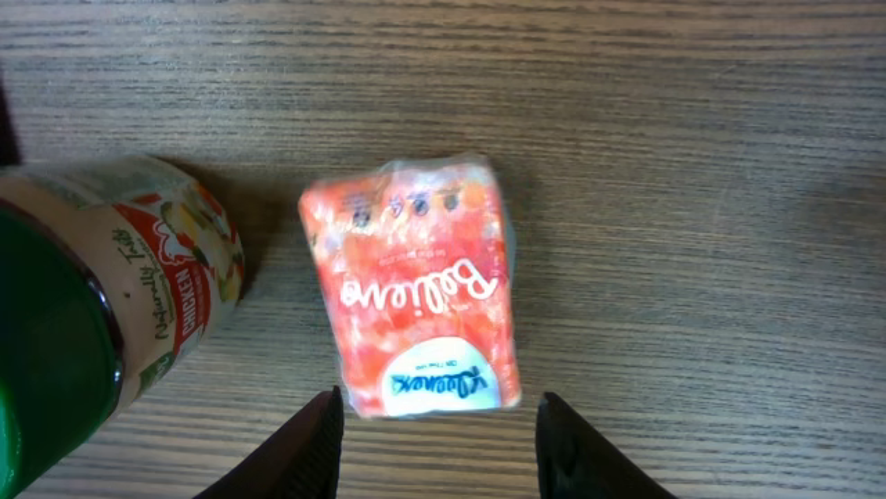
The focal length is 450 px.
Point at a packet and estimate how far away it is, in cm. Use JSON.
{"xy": [407, 228], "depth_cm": 10.1}
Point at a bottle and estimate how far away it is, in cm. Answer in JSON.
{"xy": [121, 250], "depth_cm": 10.0}
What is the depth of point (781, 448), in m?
0.162
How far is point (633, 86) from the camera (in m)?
0.130
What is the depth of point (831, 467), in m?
0.163
